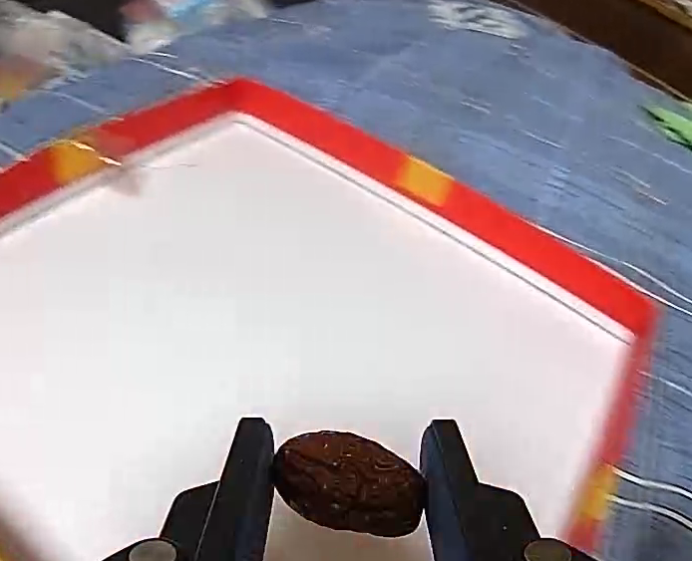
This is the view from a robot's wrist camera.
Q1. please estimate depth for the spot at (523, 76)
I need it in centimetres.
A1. Somewhere near 53.8 centimetres.

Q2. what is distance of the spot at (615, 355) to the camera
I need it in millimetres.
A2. Its depth is about 280 millimetres.

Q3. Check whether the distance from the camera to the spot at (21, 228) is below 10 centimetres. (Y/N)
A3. N

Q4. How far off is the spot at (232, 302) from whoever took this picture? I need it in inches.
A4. Close to 9.6 inches.

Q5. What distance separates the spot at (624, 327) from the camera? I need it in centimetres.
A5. The camera is 28.5 centimetres from the spot at (624, 327).

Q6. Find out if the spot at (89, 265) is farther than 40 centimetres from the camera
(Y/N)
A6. N

